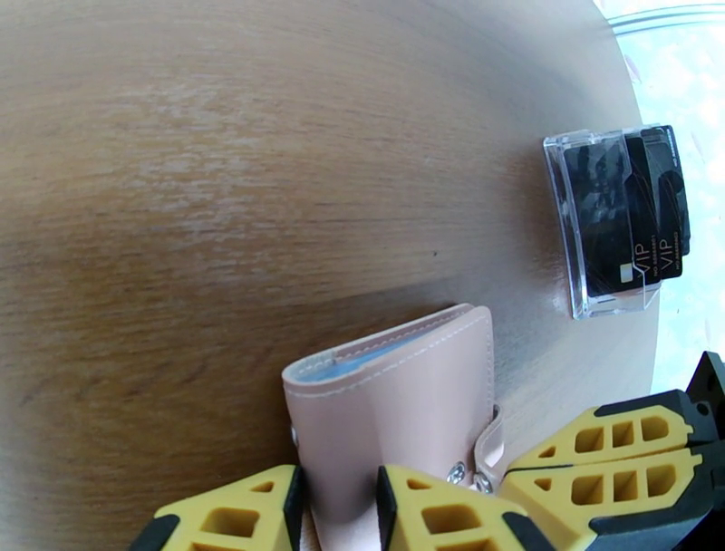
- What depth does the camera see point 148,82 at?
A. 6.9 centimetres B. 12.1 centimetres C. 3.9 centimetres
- A
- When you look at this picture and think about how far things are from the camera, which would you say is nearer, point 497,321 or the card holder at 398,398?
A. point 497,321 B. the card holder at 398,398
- B
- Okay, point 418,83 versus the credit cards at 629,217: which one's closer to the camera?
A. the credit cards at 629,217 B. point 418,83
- B
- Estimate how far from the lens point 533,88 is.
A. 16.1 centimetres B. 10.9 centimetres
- A
